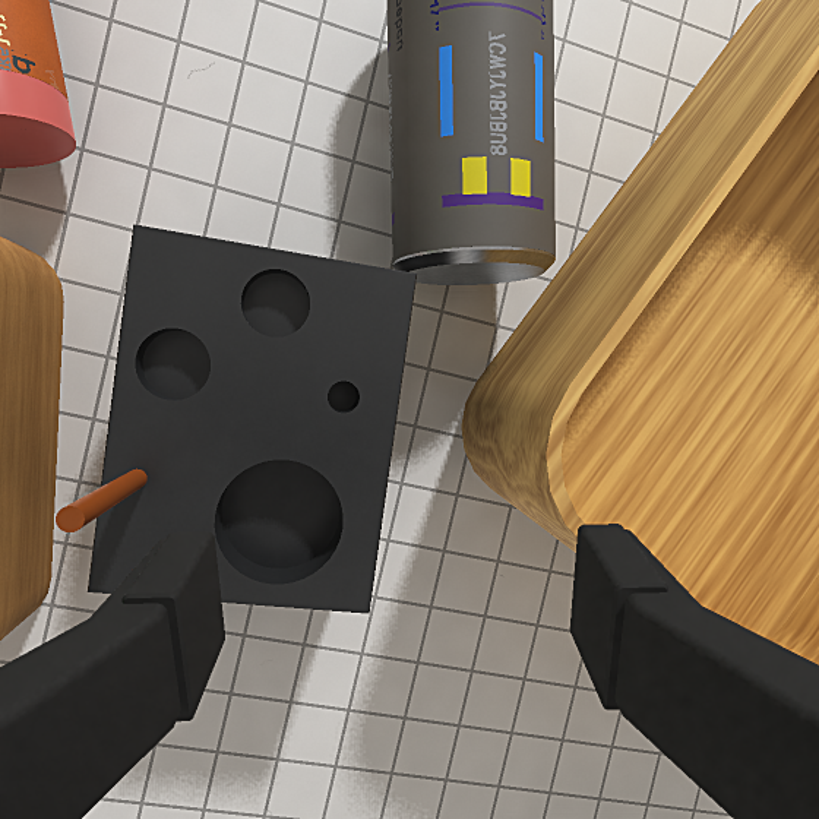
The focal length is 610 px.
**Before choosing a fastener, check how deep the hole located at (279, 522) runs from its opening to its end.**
0.017 m

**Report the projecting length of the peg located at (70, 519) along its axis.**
0.056 m

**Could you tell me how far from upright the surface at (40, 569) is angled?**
0 deg

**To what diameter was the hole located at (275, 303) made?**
0.022 m

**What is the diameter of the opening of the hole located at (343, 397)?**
0.011 m

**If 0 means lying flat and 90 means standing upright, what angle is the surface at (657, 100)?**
0 deg

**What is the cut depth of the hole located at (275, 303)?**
0.009 m

